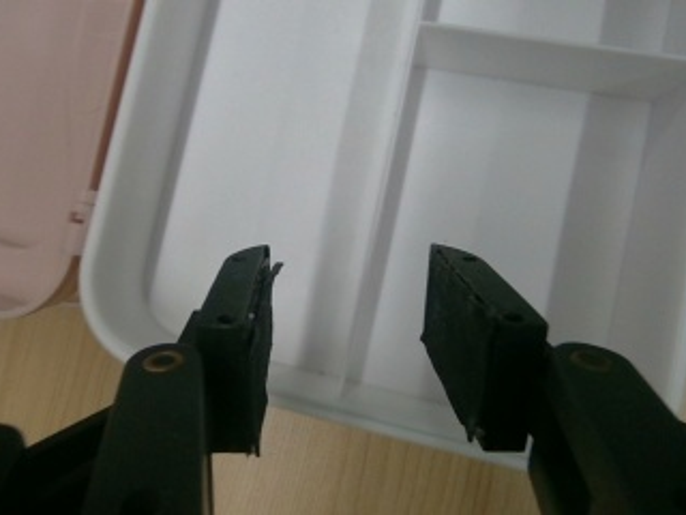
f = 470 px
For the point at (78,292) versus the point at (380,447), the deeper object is the point at (380,447).
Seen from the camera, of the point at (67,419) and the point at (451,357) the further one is the point at (67,419).
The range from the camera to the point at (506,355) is 7.6 cm.
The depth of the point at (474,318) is 8.2 cm.
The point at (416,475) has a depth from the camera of 24.6 cm.
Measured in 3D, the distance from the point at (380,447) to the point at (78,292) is 16.9 cm.
